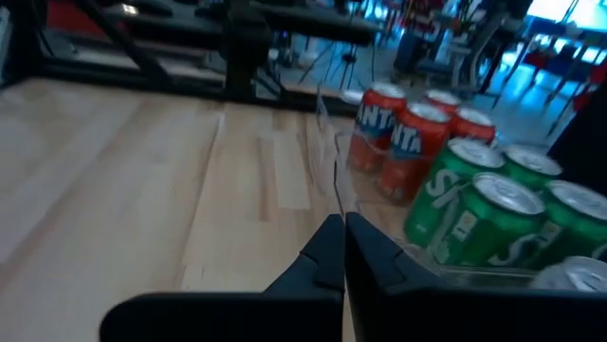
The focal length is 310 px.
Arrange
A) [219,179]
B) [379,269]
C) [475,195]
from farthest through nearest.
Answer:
1. [219,179]
2. [475,195]
3. [379,269]

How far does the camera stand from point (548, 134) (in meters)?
3.558

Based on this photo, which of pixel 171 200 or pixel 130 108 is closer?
pixel 171 200

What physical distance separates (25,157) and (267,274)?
12.97 inches

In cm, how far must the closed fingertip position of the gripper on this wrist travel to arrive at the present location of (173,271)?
22.4

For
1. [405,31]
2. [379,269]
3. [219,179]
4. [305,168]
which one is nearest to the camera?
[379,269]

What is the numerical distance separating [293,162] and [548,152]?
162.2 centimetres

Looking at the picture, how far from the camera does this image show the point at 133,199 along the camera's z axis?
1.119ft

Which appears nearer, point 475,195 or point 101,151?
point 475,195

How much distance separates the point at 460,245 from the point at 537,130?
4229 millimetres

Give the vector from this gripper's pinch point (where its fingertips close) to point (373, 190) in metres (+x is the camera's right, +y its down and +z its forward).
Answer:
(0.085, 0.009, 0.336)

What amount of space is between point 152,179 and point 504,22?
148.61 inches

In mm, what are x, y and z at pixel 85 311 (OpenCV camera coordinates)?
(-170, 107, 233)

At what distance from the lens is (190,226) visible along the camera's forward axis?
32.3 centimetres

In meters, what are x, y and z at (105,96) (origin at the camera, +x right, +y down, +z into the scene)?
(-0.353, -0.132, 0.535)

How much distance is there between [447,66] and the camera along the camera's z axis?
10.307 feet

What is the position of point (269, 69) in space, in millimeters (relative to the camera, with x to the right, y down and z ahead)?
(-79, -214, 649)

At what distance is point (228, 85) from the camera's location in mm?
608

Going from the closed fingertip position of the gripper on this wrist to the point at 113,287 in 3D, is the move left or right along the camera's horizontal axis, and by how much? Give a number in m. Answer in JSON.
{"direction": "left", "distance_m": 0.171}

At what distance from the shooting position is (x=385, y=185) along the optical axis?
1.411 ft

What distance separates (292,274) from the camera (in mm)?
64

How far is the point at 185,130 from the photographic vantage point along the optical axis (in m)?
0.488

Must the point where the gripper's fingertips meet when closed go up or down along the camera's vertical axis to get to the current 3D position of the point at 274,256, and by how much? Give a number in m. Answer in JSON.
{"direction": "down", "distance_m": 0.067}

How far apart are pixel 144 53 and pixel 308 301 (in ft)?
2.112

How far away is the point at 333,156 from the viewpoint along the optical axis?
0.505 meters

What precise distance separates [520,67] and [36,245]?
5609 mm

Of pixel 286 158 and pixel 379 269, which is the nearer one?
pixel 379 269
